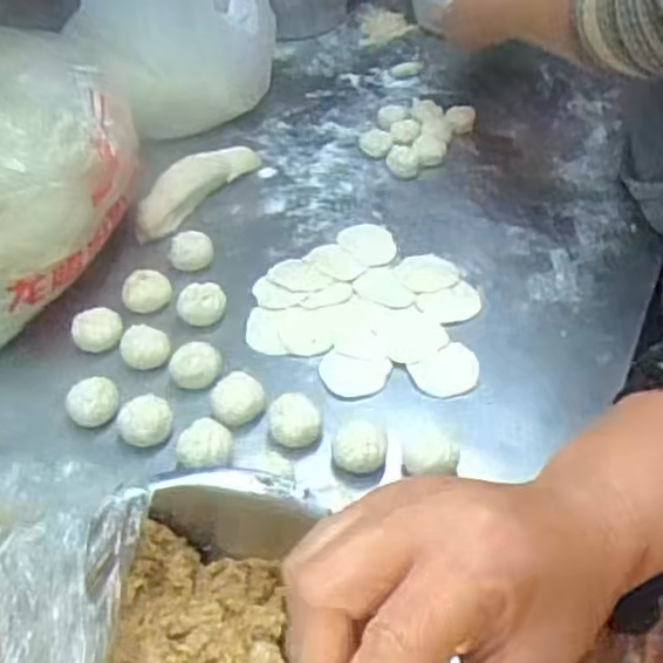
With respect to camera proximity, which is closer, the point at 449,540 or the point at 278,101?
the point at 449,540

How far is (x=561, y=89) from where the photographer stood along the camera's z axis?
100.5cm

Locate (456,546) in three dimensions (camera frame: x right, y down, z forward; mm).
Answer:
(34, 59, 219)

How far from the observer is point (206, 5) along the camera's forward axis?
2.765 ft

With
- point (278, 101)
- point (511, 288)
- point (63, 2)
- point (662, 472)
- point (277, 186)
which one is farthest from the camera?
point (63, 2)

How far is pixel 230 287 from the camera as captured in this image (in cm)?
75.7

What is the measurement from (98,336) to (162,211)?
0.558 feet

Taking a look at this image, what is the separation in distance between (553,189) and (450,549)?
0.710 meters

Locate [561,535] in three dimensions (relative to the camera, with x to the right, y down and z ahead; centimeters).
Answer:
(6.8, 6.0, 23.6)

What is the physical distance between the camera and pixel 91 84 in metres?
0.689

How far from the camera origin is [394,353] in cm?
69.5

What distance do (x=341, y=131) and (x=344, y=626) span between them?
2.575 feet

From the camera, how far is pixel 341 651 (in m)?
0.216

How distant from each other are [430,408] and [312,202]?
305 mm

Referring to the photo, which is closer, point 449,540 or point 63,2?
point 449,540

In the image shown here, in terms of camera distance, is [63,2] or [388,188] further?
[63,2]

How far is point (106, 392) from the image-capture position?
2.121 ft

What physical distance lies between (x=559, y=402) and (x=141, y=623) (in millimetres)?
371

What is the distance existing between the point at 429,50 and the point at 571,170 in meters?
0.300

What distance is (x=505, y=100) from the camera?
1.002 meters

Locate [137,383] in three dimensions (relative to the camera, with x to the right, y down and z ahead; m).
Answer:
(-0.163, 0.044, 0.669)

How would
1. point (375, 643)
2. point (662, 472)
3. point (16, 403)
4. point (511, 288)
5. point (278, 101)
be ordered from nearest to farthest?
point (375, 643) < point (662, 472) < point (16, 403) < point (511, 288) < point (278, 101)

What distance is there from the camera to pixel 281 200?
33.61 inches
